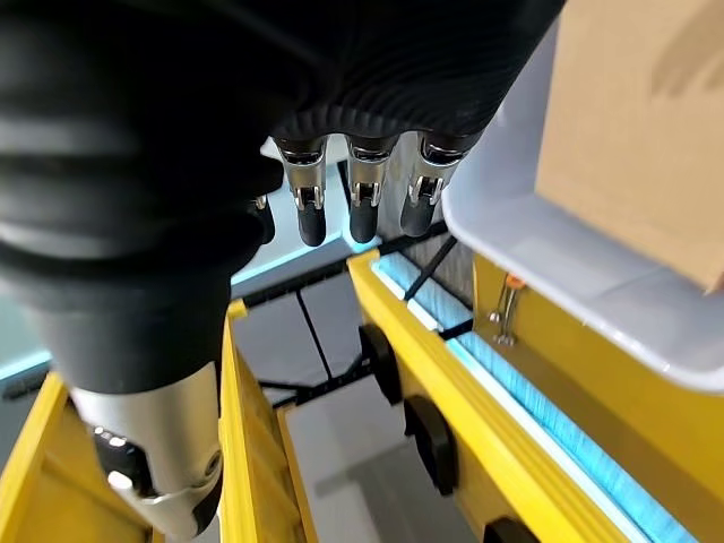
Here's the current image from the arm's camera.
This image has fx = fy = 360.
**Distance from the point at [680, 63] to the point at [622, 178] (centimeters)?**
10.5cm

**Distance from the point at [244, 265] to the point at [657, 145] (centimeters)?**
40.0cm

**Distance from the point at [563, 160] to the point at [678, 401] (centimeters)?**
47.7cm

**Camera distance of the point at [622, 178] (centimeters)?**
34.9cm

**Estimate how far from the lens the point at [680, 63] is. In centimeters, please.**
26.8cm

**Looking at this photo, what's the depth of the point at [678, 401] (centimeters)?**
57.9cm

